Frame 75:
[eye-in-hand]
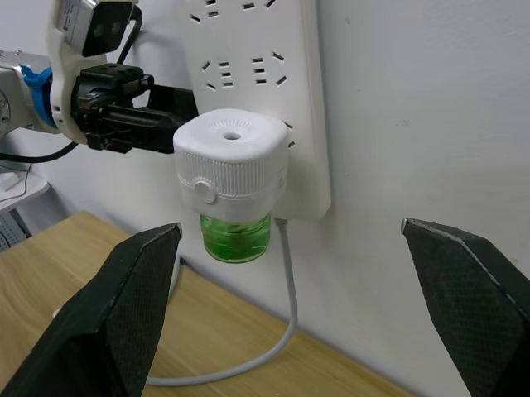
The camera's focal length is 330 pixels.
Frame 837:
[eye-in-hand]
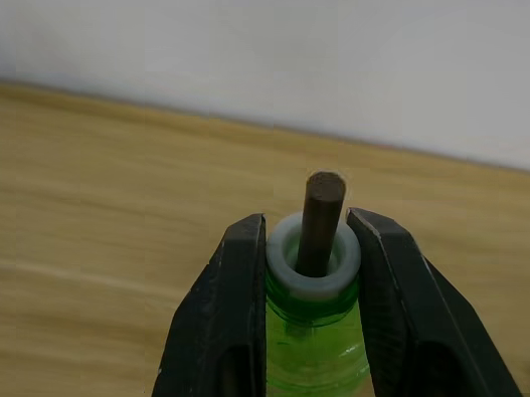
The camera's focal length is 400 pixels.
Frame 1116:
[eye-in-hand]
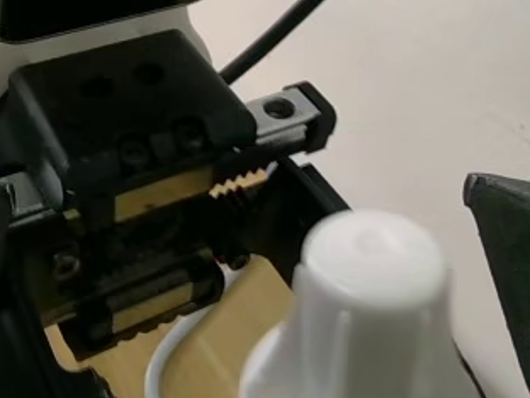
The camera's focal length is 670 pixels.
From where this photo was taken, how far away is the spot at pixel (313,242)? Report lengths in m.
0.09 m.
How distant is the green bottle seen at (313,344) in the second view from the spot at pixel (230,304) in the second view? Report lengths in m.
0.04 m.
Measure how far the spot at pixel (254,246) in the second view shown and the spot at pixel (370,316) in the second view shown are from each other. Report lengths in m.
0.03 m.
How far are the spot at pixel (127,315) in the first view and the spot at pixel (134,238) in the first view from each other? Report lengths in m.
0.02 m.
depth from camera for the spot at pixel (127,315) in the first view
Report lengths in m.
0.07 m.
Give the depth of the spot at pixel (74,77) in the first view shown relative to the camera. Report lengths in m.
0.22 m.
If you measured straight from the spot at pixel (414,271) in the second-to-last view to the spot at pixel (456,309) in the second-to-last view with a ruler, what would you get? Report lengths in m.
0.01 m.
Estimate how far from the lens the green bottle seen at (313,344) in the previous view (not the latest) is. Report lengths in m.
0.10 m.
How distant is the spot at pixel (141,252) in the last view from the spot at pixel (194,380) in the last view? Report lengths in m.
0.22 m.
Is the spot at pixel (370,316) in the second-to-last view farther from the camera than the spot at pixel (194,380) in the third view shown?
No.
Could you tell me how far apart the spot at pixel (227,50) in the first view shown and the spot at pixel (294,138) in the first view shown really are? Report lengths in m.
0.06 m.
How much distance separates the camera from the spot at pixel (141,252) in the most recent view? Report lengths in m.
0.14 m.
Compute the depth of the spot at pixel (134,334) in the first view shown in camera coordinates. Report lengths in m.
0.07 m.
